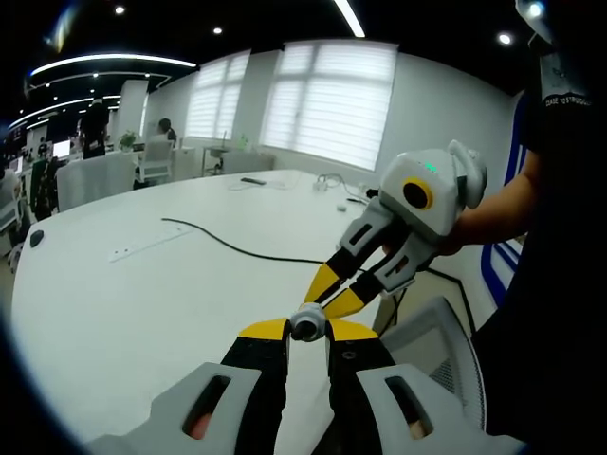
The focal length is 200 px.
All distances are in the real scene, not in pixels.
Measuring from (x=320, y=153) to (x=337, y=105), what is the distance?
28.22 inches

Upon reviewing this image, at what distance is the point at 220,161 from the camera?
3016mm

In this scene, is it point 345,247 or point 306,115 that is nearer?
point 345,247

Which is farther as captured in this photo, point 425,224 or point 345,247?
point 345,247

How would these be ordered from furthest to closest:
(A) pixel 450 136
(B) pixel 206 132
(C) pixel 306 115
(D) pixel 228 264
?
(B) pixel 206 132 > (C) pixel 306 115 > (A) pixel 450 136 > (D) pixel 228 264

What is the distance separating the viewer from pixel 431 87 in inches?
63.19

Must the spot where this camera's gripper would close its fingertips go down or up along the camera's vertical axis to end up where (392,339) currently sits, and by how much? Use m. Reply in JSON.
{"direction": "down", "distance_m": 0.134}

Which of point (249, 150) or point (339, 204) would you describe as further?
point (249, 150)

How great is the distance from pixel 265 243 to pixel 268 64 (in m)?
3.447

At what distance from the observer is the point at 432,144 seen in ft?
6.044

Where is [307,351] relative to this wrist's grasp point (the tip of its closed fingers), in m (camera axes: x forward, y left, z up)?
(0.184, 0.002, -0.149)

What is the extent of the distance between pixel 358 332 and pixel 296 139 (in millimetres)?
2933

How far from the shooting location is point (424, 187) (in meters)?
0.125

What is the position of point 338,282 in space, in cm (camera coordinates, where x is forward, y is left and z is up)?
(17.2, -2.8, -4.7)

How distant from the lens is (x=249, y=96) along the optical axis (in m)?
2.815

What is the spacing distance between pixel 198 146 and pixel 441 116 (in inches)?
171.97

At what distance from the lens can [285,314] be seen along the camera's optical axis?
0.370 metres

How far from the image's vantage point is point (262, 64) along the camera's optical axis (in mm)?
2553

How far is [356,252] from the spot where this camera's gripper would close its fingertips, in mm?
83

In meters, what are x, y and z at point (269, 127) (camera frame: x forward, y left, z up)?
(2.824, 0.577, 1.609)

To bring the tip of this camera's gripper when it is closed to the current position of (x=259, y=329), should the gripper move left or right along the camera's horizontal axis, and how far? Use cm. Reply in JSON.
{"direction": "left", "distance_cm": 2.8}

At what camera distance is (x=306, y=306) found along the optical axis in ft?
0.412

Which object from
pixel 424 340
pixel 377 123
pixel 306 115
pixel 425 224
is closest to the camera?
pixel 425 224

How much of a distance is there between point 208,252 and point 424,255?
50.2 centimetres

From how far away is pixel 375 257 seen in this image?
2.181 feet

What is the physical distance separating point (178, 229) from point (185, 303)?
1.075 feet

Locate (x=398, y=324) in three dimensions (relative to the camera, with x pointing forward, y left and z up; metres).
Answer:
(0.296, -0.160, -0.165)
